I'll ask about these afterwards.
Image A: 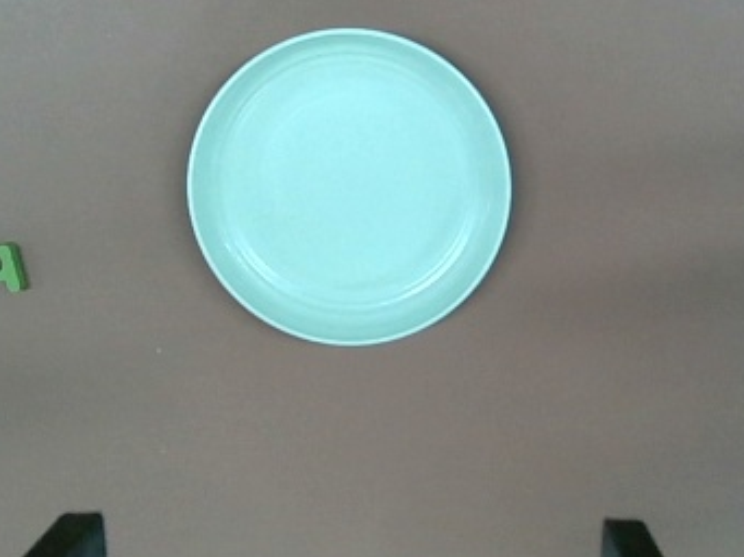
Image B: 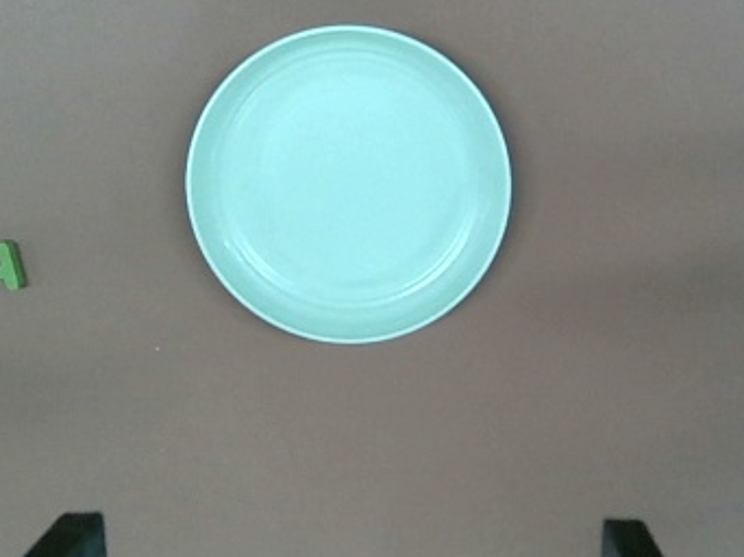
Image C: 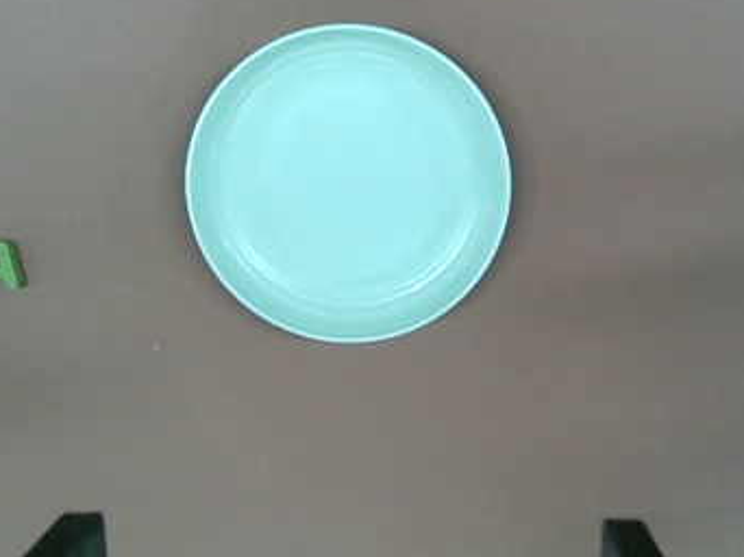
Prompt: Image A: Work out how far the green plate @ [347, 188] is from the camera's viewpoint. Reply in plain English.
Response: Maybe 538 mm.

